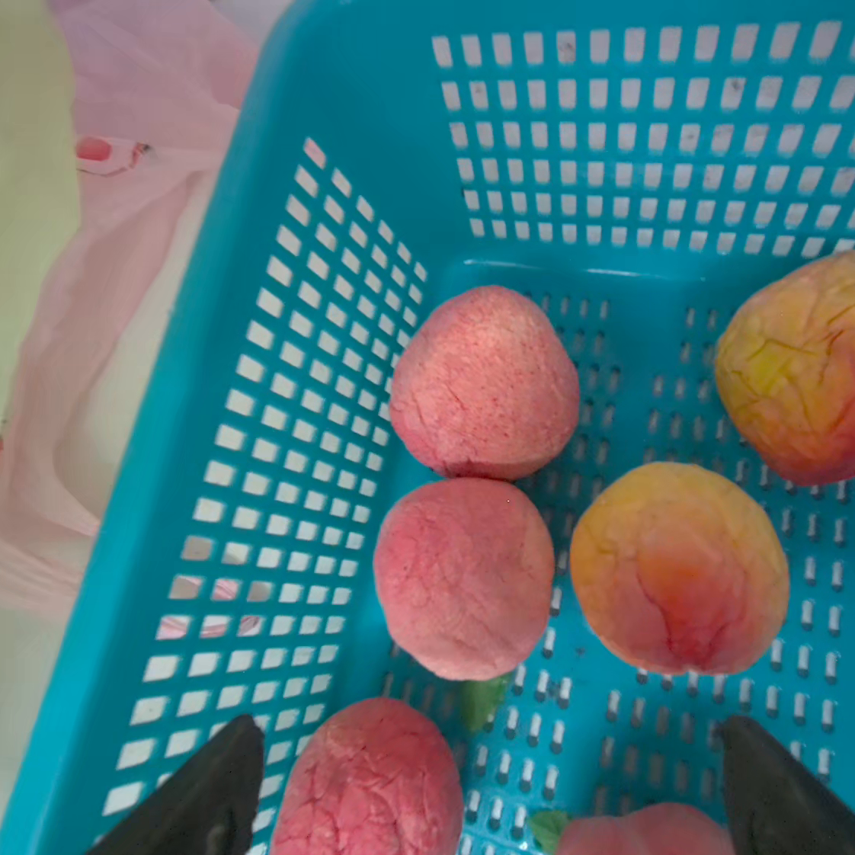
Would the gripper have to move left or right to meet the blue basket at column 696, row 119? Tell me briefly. My answer: right.
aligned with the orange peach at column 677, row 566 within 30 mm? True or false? False.
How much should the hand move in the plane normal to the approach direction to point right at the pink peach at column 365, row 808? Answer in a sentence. Correction is 37 mm left and 70 mm down.
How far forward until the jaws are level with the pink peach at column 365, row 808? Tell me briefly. 31 mm or so.
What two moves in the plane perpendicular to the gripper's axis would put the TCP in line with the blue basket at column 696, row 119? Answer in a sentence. It's 71 mm right and 105 mm up in the gripper's frame.
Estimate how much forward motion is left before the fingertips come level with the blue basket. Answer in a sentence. It's 143 mm.
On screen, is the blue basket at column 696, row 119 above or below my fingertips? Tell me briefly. In the photo, the blue basket at column 696, row 119 is above the fingertips.
